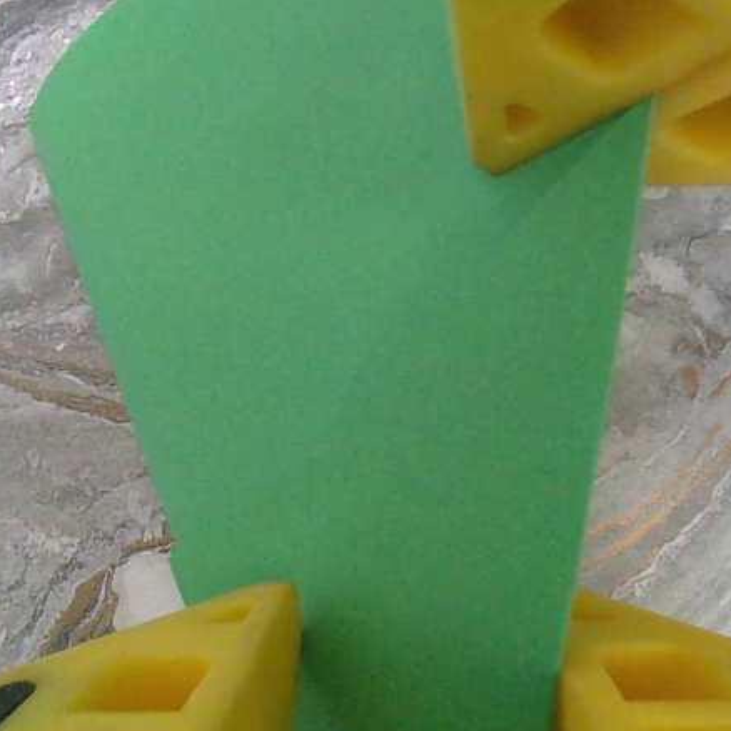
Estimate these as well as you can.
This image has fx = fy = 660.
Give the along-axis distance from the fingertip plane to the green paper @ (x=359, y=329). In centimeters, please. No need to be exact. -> 2 cm
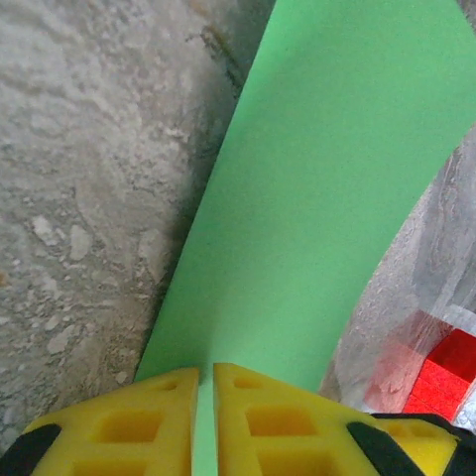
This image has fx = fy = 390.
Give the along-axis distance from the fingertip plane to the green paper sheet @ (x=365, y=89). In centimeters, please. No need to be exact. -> 3 cm
